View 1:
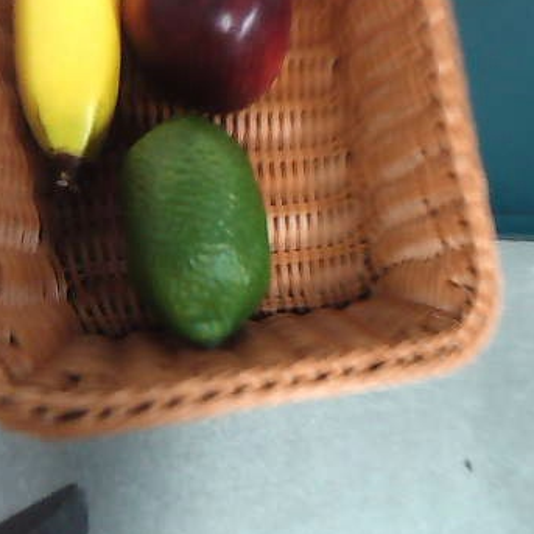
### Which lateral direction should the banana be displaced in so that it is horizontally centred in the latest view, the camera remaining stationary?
Right

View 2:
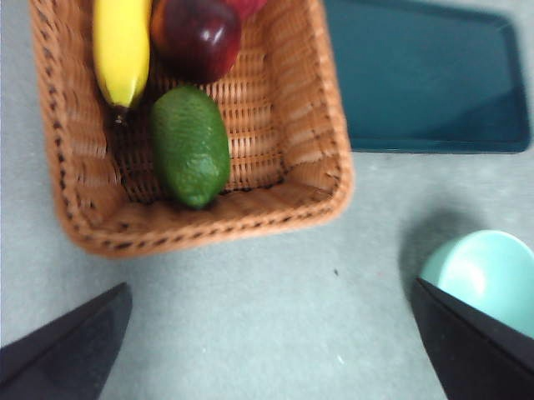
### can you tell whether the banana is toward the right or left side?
Left

